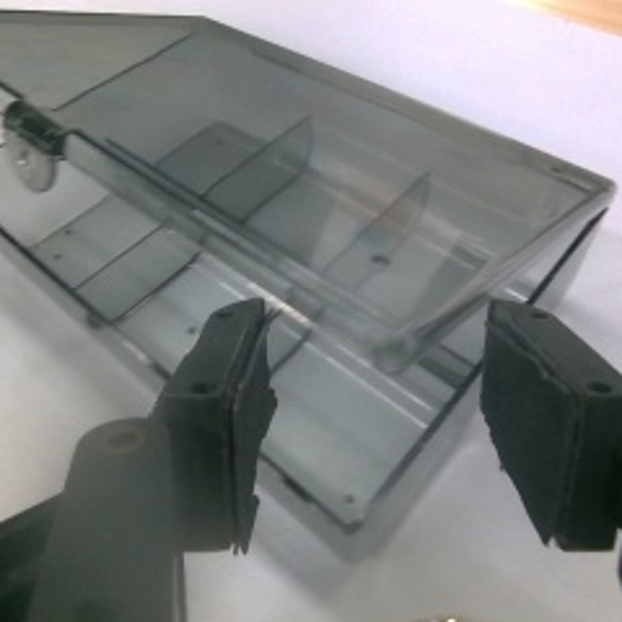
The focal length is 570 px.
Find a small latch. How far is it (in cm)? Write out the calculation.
Position in the image: (32, 136)
Edges: (33, 110), (33, 190)
Size in the image = 190 - 110 = 80 px
Physical size ~ 2.1 cm
Distance from the camera = focal length * physical size / size in the image = 570 * 2.1 / 80 = 15.0 cm
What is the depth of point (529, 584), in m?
0.14
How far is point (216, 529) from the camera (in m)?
0.08
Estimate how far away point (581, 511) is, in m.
0.07
